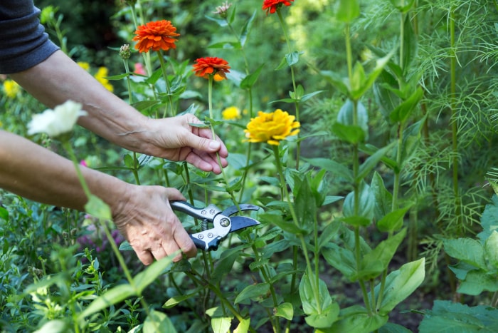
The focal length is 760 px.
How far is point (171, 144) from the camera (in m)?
1.215
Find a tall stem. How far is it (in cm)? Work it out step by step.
Pixel: (294, 82)
Edges: (279, 9), (298, 167)
Size in pixels = sqrt((298 - 279)**2 + (167 - 9)**2) = 159 px
Actual size ~ 26.2 cm
Distance = focal length * actual size / size in pixels = 760 * 26.2 / 159 = 125.2 cm
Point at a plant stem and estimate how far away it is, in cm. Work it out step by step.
Pixel: (297, 225)
Edges: (273, 145), (320, 312)
Size in pixels = sqrt((320 - 273)**2 + (312 - 145)**2) = 173 px
Actual size ~ 24.0 cm
Distance = focal length * actual size / size in pixels = 760 * 24.0 / 173 = 105.4 cm
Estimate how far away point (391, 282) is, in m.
1.096
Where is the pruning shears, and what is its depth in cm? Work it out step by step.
Pixel: (217, 221)
Edges: (173, 209), (258, 222)
Size in pixels = sqrt((258 - 173)**2 + (222 - 209)**2) = 86 px
Actual size ~ 13.2 cm
Distance = focal length * actual size / size in pixels = 760 * 13.2 / 86 = 116.7 cm
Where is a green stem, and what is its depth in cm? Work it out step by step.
Pixel: (454, 113)
Edges: (452, 8), (460, 229)
Size in pixels = sqrt((460 - 452)**2 + (229 - 8)**2) = 221 px
Actual size ~ 39.2 cm
Distance = focal length * actual size / size in pixels = 760 * 39.2 / 221 = 134.8 cm
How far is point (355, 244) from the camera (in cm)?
105.4
